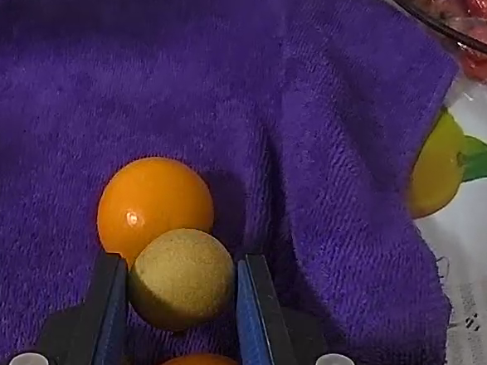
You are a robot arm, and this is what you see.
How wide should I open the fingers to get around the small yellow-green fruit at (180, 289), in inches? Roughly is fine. Approx. 1in.
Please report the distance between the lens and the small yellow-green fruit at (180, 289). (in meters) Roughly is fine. Approx. 0.11m.
